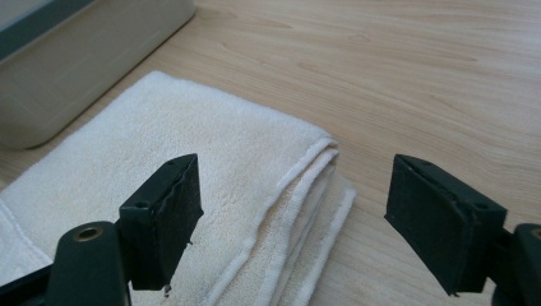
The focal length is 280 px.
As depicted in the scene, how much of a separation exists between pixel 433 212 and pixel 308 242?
7.7 cm

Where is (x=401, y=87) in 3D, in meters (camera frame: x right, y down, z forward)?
(0.107, -0.054, 0.223)

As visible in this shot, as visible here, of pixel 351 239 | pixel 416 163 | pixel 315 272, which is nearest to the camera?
pixel 416 163

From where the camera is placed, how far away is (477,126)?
0.193 meters

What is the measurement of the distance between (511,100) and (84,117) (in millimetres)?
351

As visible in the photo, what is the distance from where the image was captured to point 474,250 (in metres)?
0.065

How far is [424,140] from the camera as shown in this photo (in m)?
0.192

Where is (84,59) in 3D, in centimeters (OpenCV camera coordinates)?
(-15.7, -8.1, 23.4)

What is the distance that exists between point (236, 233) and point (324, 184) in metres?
0.052

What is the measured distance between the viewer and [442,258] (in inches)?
2.88

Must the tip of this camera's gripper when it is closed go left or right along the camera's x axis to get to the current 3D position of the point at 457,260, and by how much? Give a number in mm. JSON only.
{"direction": "right", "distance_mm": 37}

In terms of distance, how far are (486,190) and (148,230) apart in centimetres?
19.0

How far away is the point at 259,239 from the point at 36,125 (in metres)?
0.216

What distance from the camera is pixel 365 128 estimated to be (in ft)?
0.673

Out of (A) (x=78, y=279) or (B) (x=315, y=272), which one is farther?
(B) (x=315, y=272)

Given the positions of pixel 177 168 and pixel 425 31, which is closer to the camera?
pixel 177 168

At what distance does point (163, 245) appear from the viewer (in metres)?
0.070

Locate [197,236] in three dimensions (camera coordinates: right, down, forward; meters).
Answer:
(-0.035, 0.040, 0.134)

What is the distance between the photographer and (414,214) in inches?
3.29

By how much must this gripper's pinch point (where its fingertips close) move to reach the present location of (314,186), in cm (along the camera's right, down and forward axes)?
(1.4, 0.9, 3.2)

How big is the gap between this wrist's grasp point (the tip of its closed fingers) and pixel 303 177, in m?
0.023

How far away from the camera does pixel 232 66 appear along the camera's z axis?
0.266 meters

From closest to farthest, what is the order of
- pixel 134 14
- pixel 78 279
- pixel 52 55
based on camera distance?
pixel 78 279, pixel 52 55, pixel 134 14

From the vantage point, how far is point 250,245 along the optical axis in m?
0.130

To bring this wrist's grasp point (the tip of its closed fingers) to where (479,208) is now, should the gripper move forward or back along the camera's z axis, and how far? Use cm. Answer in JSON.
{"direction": "back", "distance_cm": 4.8}

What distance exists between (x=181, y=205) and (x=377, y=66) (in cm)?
21.8

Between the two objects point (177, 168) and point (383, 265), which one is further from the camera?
point (383, 265)
